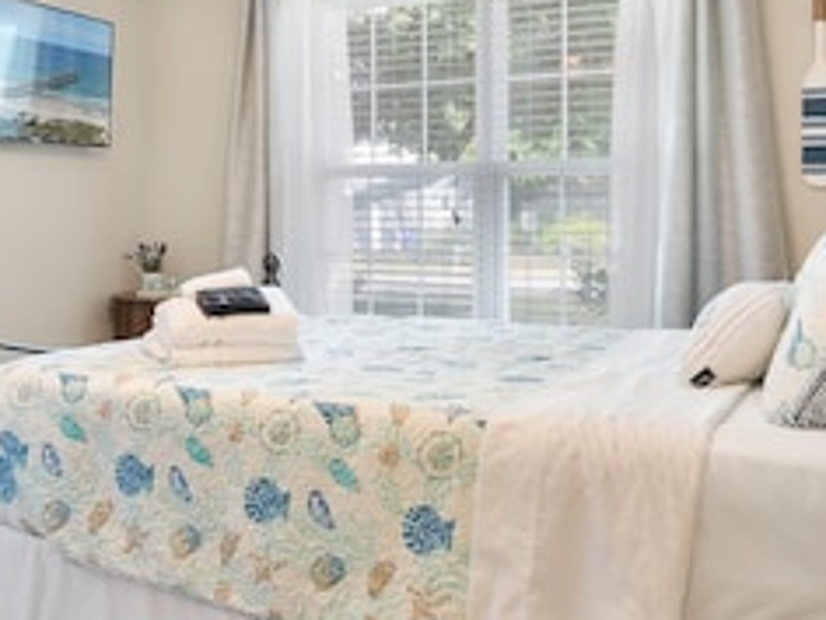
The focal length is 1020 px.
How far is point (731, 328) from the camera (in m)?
2.07
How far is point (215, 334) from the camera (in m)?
2.36
